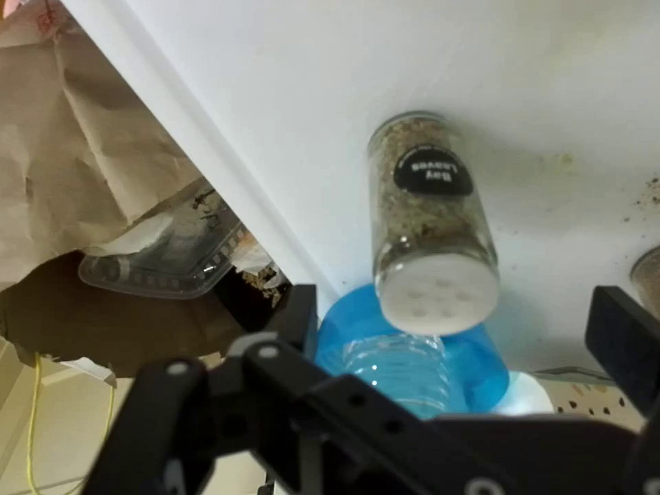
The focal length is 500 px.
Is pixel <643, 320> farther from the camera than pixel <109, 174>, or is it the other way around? Pixel <109, 174>
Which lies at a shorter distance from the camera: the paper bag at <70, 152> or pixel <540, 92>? Pixel <540, 92>
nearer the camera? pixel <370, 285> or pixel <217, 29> Pixel <217, 29>
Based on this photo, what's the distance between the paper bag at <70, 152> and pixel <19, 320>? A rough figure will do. Around 15 centimeters
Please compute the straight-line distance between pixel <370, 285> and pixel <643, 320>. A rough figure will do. Around 18 centimeters
